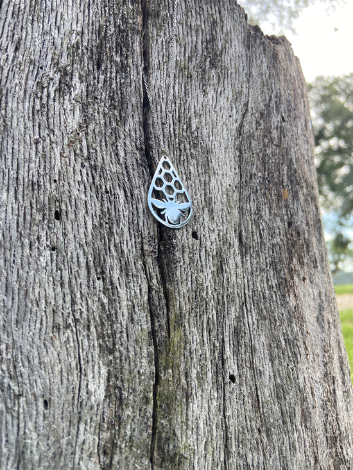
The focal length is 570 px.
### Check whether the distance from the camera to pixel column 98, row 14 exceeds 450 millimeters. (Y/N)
N

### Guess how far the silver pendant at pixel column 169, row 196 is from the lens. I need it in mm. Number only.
307

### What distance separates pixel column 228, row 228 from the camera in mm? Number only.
324

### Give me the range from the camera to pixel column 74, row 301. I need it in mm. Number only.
282

